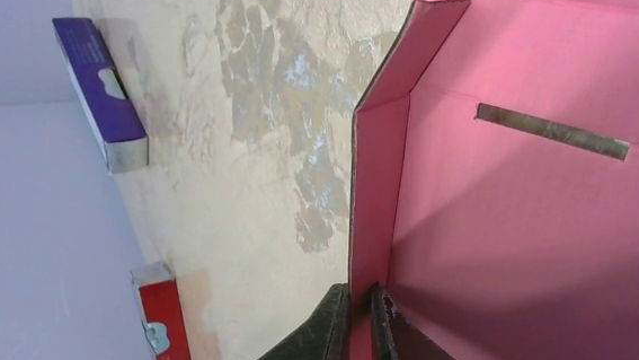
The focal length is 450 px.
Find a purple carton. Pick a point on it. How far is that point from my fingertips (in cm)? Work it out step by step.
Where the fingertips would meet: pixel (361, 296), depth ~ 14.9 cm
Purple carton: pixel (113, 117), depth ~ 44.6 cm
Ahead = object depth - fingertip depth = 44.6 - 14.9 = 29.7 cm
Right of the fingertips ~ -25.6 cm
Down from the fingertips ~ -14.5 cm
Total distance = sqrt(ahead**2 + right**2 + down**2) = sqrt(29.7**2 + (-25.6)**2 + (-14.5)**2) = 41.8 cm
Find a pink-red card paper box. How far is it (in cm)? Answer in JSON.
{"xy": [152, 281], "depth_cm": 51.8}
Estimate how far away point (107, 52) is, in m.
0.484
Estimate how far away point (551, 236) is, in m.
0.105
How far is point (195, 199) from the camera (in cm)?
37.3
